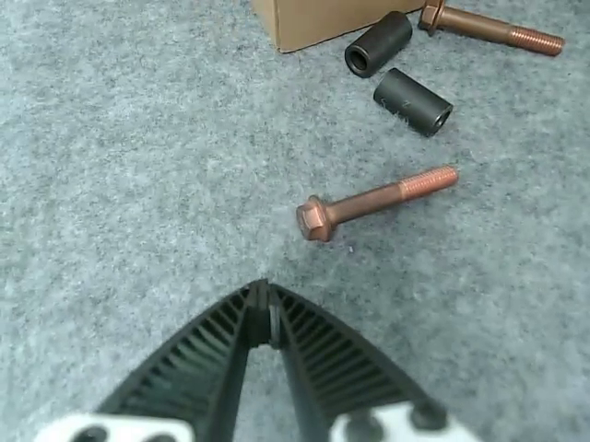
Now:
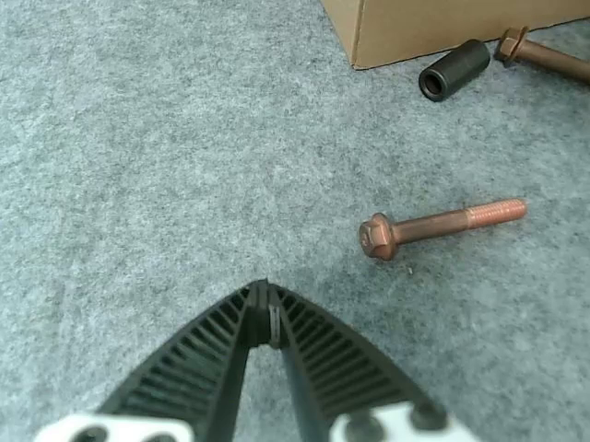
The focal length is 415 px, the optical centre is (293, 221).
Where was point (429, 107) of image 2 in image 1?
[358, 84]
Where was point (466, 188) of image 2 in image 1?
[398, 161]
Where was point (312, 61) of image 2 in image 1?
[237, 48]
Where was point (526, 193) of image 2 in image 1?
[458, 160]
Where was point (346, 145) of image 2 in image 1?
[278, 131]
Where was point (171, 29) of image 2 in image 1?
[89, 29]
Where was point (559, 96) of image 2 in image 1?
[484, 59]
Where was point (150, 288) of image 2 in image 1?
[90, 299]
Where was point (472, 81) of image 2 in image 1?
[398, 53]
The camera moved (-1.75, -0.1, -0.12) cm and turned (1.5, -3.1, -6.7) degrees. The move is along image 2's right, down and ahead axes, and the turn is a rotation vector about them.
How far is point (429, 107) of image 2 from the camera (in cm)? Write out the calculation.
Same point in image 1: (358, 84)
Lens distortion: small
Corrected for the turn = (358, 84) rotated by (-1.5, 3.1, 6.7) degrees = (396, 104)
Disparity in x = 396 − 429 = -33 px
Pixels from centre = 396 − 293 = 103 px
Depth = (focal length × move right − pixels from centre × move ahead) ÷ disparity = (415 × (-1.75) − 103 × (-0.12)) ÷ (-33) = (-726.25 − (-12.36)) ÷ (-33) = -713.89 ÷ (-33) = 21.6 cm
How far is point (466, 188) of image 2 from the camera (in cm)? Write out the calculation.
Same point in image 1: (398, 161)
Lens distortion: small
Corrected for the turn = (398, 161) rotated by (-1.5, 3.1, 6.7) degrees = (428, 185)
Disparity in x = 428 − 466 = -38 px
Pixels from centre = 428 − 293 = 135 px
Depth = (focal length × move right − pixels from centre × move ahead) ÷ disparity = (415 × (-1.75) − 135 × (-0.12)) ÷ (-38) = (-726.25 − (-16.2)) ÷ (-38) = -710.05 ÷ (-38) = 18.7 cm
